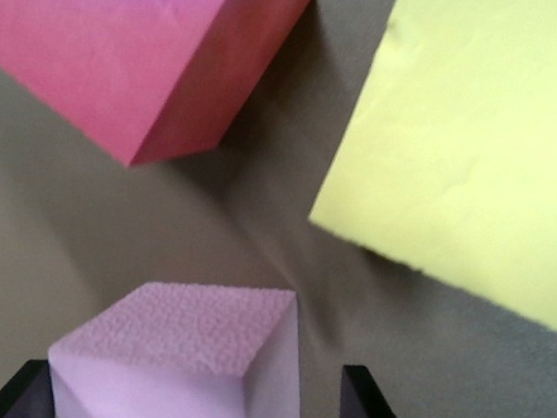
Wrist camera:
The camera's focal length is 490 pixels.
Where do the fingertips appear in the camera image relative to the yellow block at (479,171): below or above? below
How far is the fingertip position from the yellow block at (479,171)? 11.5 cm
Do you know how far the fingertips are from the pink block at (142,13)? 11.9 cm
